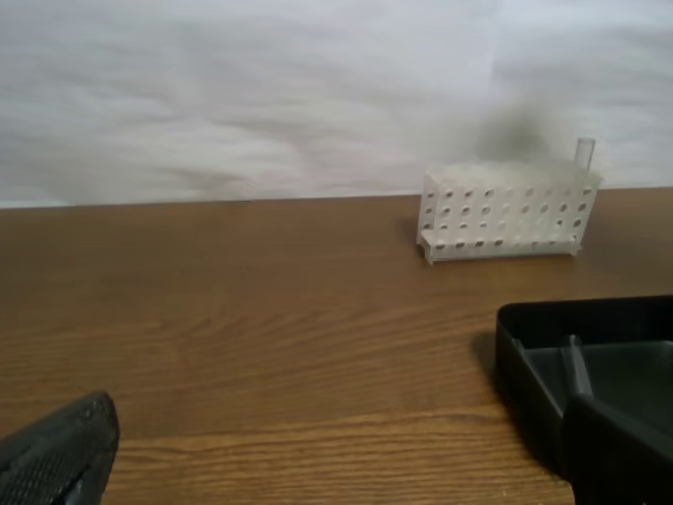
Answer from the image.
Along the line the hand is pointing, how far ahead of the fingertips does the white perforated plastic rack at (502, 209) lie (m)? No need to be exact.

0.38 m.

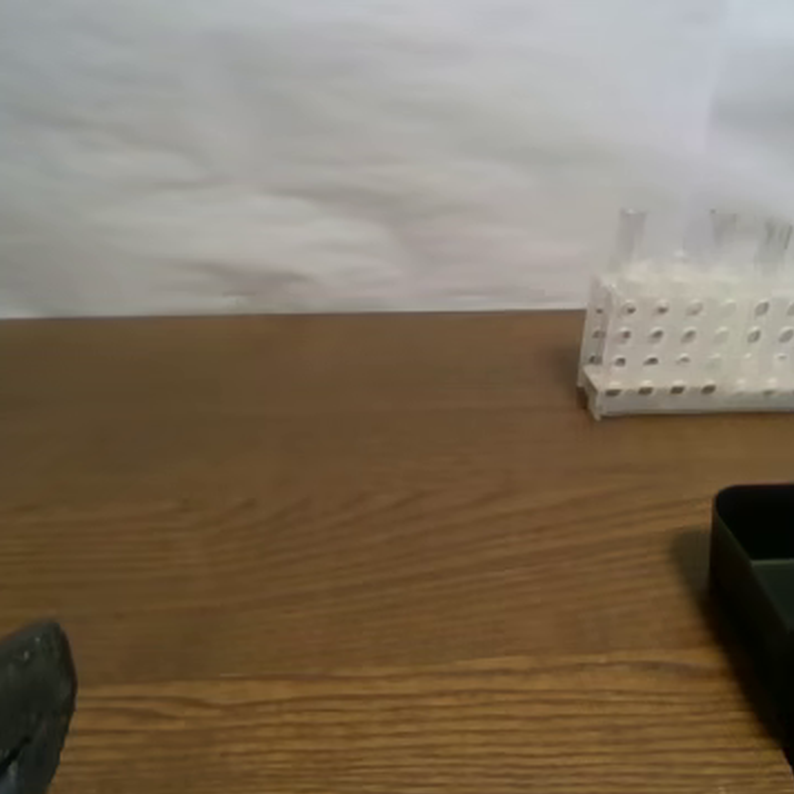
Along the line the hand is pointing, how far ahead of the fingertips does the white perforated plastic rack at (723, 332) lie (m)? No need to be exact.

0.37 m.

